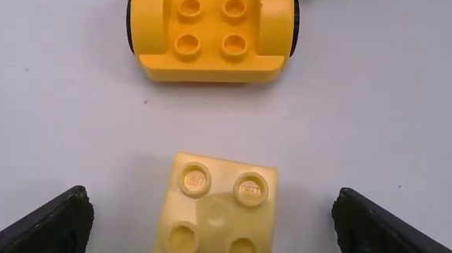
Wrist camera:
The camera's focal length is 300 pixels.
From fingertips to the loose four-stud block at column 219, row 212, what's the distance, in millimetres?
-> 9 millimetres
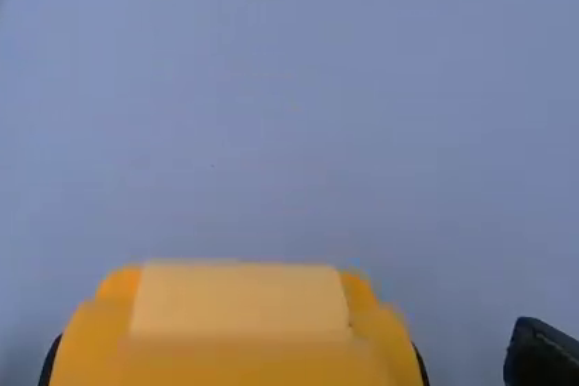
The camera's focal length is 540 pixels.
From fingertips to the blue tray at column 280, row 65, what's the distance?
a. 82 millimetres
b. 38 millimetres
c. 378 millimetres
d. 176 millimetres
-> a. 82 millimetres
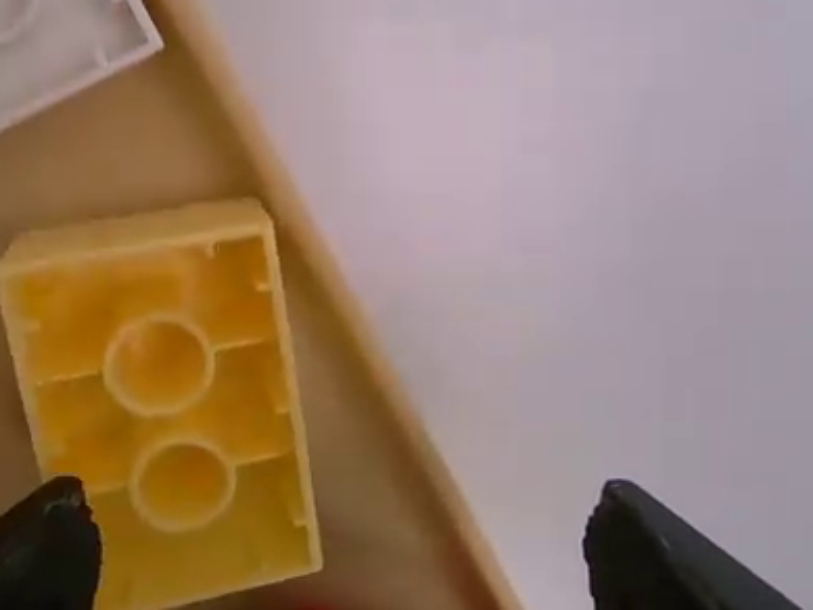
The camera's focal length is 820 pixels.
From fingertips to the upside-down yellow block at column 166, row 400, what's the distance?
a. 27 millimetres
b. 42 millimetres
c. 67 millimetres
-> a. 27 millimetres
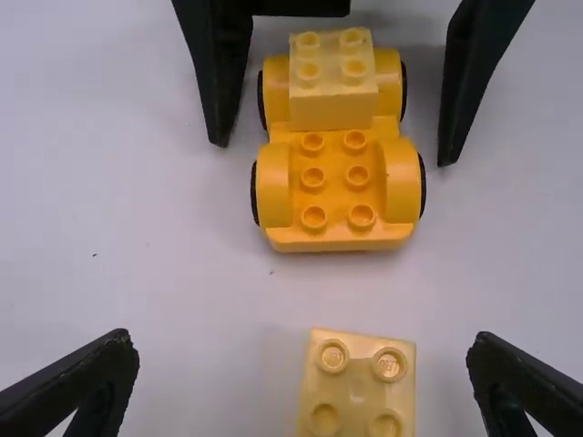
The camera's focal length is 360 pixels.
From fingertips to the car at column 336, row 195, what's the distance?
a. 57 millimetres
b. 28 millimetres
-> a. 57 millimetres
